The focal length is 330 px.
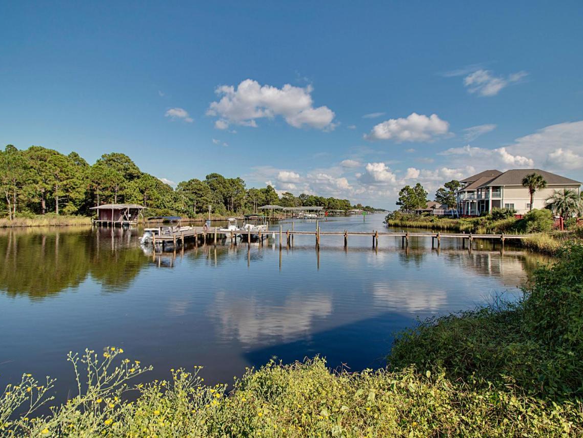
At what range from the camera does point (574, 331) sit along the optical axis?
15.5 ft

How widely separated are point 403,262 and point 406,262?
0.59ft

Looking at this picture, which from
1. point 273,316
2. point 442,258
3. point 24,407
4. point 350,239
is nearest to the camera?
point 24,407

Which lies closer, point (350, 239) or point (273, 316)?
point (273, 316)

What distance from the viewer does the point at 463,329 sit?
21.8ft

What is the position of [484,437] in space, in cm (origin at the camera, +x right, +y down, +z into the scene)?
(226, 256, 392)

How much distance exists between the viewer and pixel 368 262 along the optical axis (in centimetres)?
2433

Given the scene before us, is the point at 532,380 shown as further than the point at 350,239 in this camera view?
No

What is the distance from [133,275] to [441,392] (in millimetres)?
17819

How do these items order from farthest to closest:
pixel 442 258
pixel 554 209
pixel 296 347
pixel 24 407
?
pixel 554 209
pixel 442 258
pixel 296 347
pixel 24 407

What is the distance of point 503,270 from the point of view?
20218 mm

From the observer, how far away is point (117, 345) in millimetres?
9322

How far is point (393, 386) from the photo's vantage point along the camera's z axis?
5089 mm

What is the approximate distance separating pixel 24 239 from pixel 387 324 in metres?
36.9

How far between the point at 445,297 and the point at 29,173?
5883 cm

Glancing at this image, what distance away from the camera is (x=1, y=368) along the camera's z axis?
790 centimetres

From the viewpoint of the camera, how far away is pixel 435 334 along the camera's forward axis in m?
6.63

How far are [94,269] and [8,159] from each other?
140ft

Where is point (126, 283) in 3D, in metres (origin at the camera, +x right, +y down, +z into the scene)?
(-8.34, 3.25, 16.93)

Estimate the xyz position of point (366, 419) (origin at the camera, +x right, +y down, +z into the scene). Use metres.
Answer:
(0.96, 2.56, 4.28)

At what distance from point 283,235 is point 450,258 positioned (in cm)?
2306

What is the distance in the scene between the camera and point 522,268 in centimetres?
2060

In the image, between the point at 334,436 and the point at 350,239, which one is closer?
the point at 334,436
